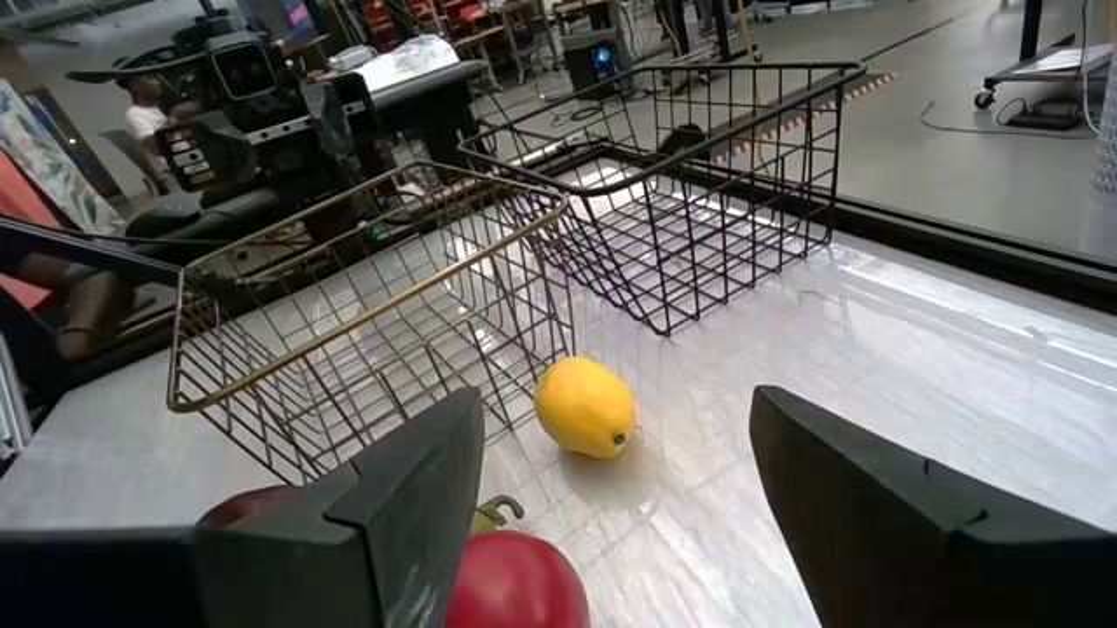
Operator: A scan reads the image's pixels row by row starting from the top. Which does it reach first, the red fruit near (517, 587) or the yellow lemon? Answer in JSON.
Robot: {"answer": "the yellow lemon"}
Operator: Which is nearer to bumping into the bottom border of the picture: the yellow lemon or the red fruit near (517, 587)? Answer in JSON.
Robot: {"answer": "the red fruit"}
Operator: If a torch held at the camera lights two identical objects, which ends up lit more weakly, the yellow lemon or the red fruit near (517, 587)? Answer in JSON.
Robot: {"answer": "the yellow lemon"}
